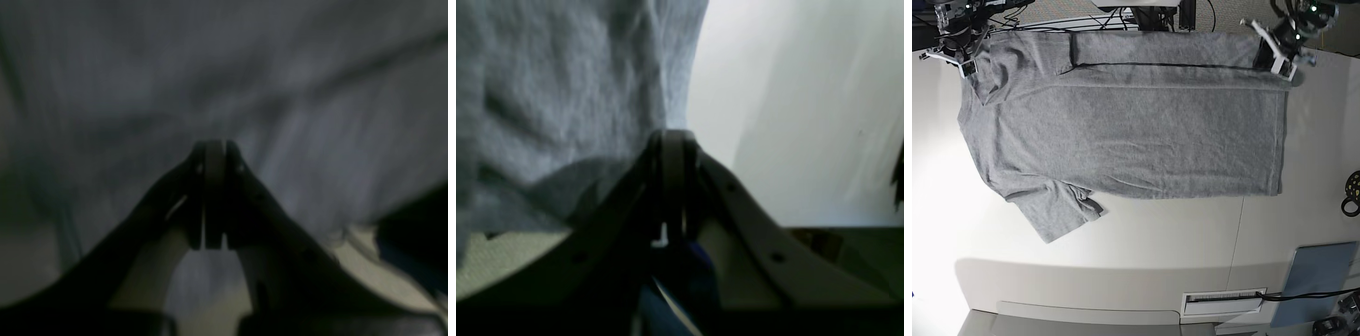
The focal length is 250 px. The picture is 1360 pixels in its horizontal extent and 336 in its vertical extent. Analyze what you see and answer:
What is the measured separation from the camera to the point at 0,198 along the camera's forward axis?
14.3 centimetres

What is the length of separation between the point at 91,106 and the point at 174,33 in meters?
0.066

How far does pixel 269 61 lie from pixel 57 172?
0.144 meters

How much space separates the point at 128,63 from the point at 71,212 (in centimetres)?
9.5

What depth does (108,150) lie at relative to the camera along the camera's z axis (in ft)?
0.490

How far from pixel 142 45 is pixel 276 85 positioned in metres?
0.083

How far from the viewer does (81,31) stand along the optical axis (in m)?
0.143

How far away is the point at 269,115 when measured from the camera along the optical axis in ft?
0.515

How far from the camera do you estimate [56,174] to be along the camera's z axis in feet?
0.481

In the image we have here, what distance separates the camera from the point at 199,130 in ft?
0.506

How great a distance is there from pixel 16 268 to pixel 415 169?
252mm

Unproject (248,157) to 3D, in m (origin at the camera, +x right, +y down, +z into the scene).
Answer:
(0.015, -0.006, 0.156)

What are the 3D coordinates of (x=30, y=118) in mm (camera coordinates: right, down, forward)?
(-113, -29, 144)

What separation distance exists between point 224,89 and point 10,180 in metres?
0.139

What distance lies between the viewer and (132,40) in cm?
14.7

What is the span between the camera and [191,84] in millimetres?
152

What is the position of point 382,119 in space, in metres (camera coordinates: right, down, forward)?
(0.098, -0.030, 0.161)

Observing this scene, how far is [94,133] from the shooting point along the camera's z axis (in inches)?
5.83
